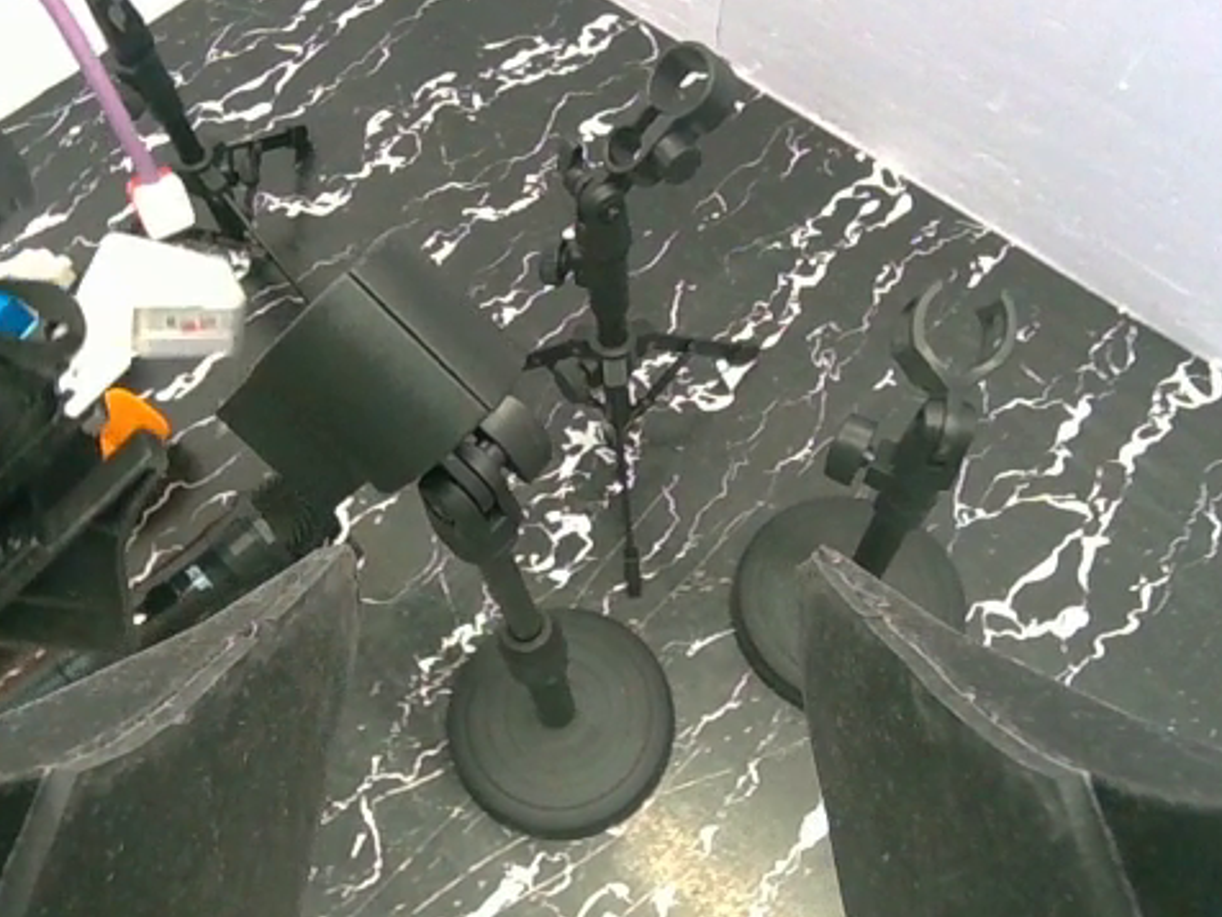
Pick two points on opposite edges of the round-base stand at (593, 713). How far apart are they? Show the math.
Real span ≈ 11.0 cm
Opposite edges: (458, 774), (667, 681)
Apparent span = √((667 - 458)² + (774 - 681)²) = 229 px
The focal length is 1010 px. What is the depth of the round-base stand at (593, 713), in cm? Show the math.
Depth = focal length · real span / apparent span = 1010 · 11.0 / 229 = 48.5 cm
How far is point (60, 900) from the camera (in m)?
0.07
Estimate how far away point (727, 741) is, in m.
0.49
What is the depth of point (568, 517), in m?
0.55
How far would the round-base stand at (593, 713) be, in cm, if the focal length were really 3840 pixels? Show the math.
Depth = focal length · real span / apparent span = 3840 · 11.0 / 229 = 184.5 cm
